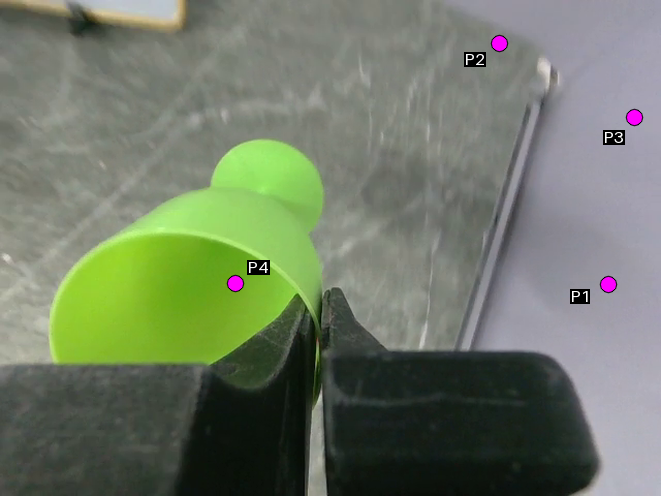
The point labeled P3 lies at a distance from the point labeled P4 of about 41.8 centimetres.
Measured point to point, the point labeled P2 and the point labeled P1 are 34.4 centimetres apart.
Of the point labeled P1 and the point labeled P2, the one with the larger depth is the point labeled P2.
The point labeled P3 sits 39.2 centimetres from the camera.
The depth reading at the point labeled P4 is 18.9 centimetres.
